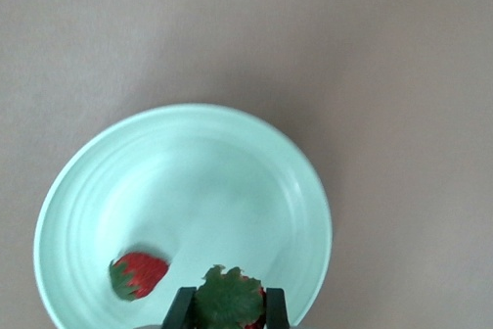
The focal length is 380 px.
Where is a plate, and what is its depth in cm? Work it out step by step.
Position in the image: (201, 186)
Opposite edges: (34, 244), (325, 200)
Span in the image = sqrt((325 - 34)^2 + (244 - 200)^2) = 294 px
Actual span: about 19.1 cm
Depth = focal length * actual span / span in the image = 380 * 19.1 / 294 = 24.7 cm
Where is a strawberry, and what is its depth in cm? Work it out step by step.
Position in the image: (136, 272)
Opposite edges: (113, 286), (163, 261)
Span in the image = sqrt((163 - 113)^2 + (286 - 261)^2) = 56 px
Actual span: about 3.7 cm
Depth = focal length * actual span / span in the image = 380 * 3.7 / 56 = 25.1 cm
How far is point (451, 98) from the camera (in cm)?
31.2
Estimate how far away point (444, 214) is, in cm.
32.8
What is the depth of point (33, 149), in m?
0.245
